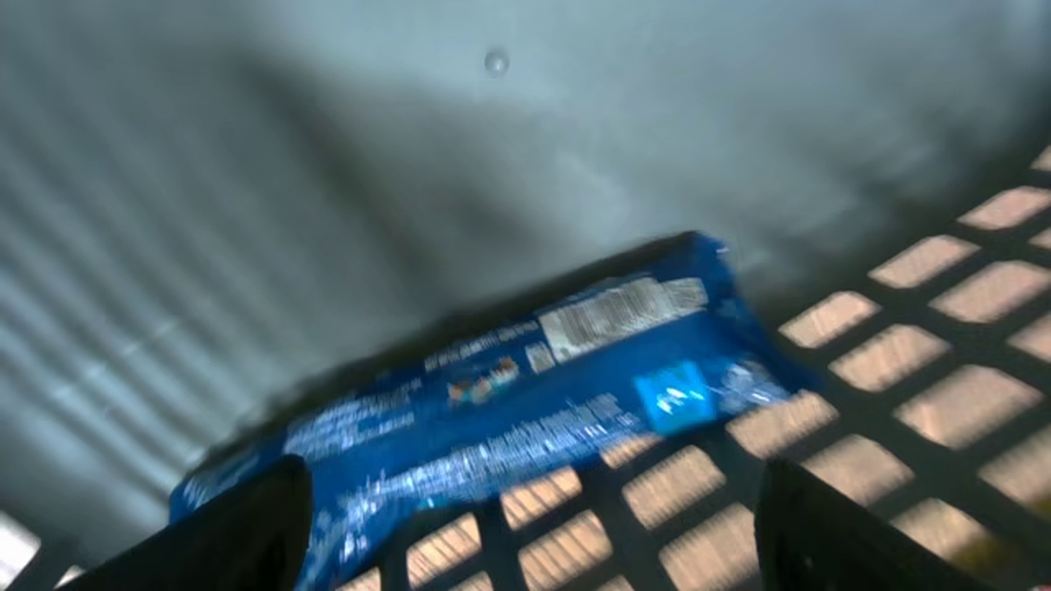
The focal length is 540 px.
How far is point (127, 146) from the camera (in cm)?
13.9
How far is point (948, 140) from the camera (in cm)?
18.4
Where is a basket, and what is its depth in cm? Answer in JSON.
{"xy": [920, 409], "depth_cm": 13.7}
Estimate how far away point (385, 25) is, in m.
0.142
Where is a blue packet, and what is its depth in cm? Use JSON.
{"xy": [491, 409], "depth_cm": 15.1}
